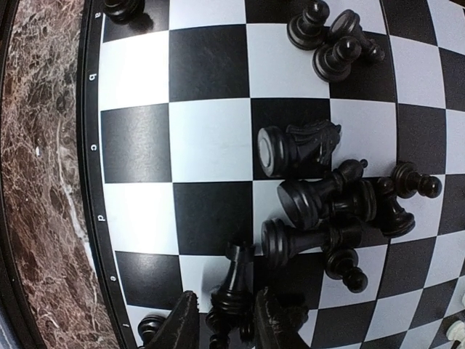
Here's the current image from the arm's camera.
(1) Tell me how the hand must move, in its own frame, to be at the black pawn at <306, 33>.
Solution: The gripper should go 2.9 cm to the right, 10.0 cm up and 3.0 cm forward.
